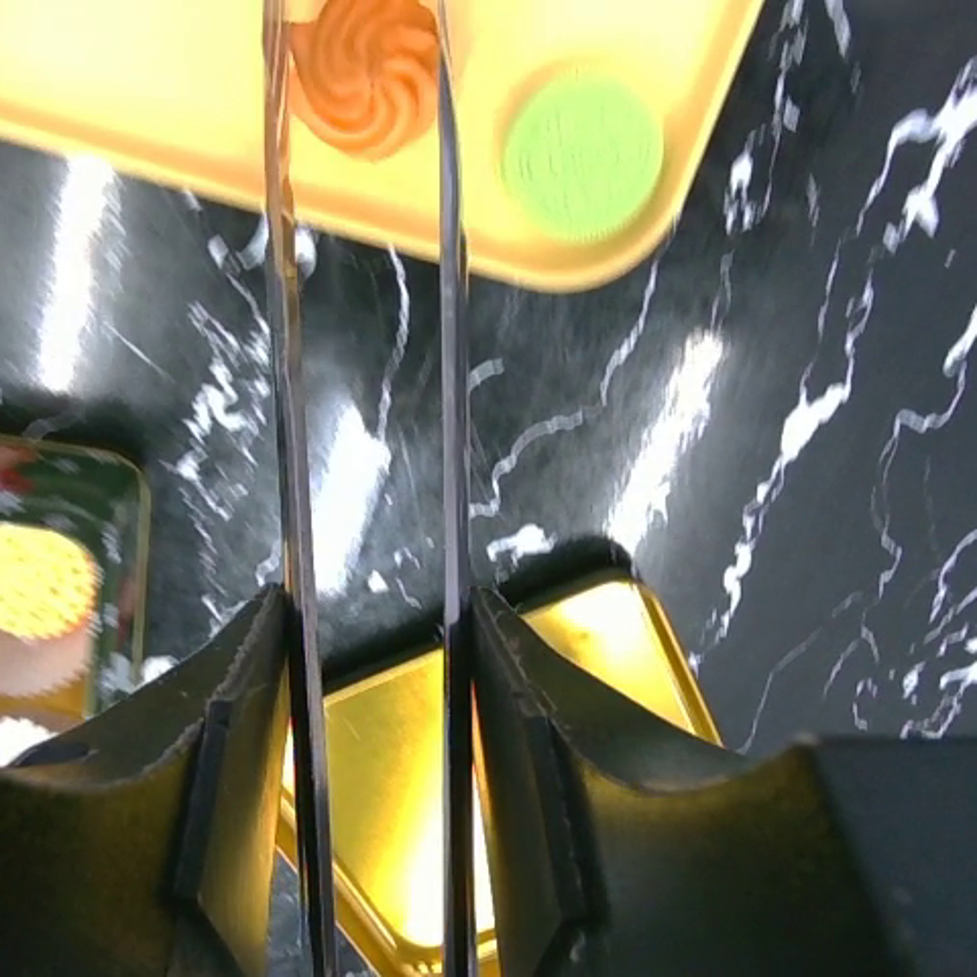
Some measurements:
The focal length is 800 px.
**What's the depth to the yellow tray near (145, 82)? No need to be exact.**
215 mm

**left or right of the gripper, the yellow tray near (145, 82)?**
left

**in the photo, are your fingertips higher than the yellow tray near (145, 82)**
no

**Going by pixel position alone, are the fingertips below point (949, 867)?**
no

